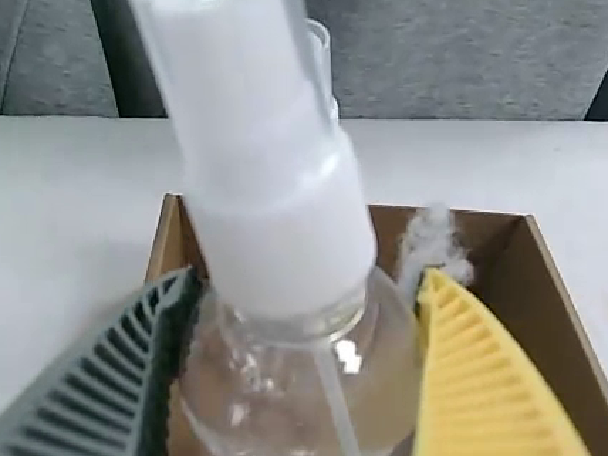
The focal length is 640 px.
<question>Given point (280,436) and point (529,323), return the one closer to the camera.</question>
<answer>Point (280,436)</answer>
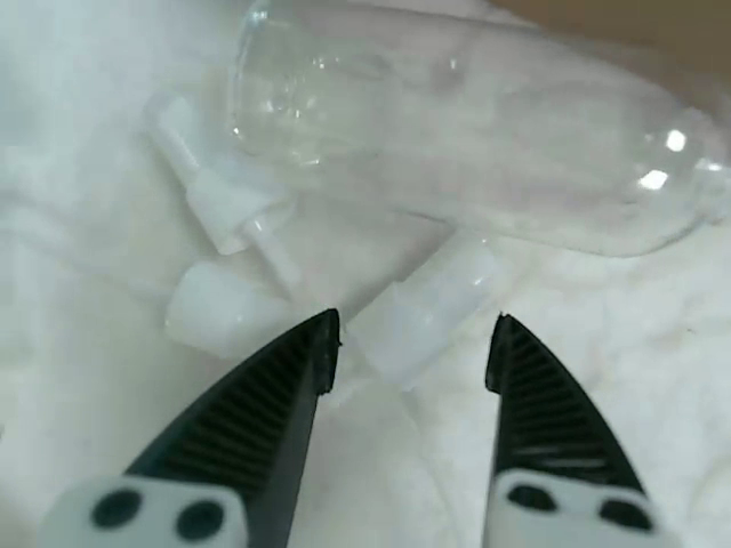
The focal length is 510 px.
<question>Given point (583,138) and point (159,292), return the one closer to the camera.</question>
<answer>Point (583,138)</answer>
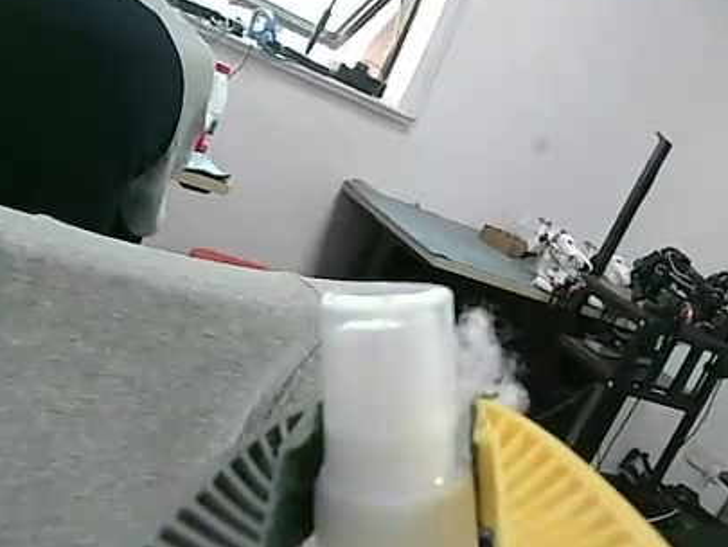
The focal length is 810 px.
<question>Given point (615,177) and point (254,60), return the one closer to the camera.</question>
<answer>Point (254,60)</answer>
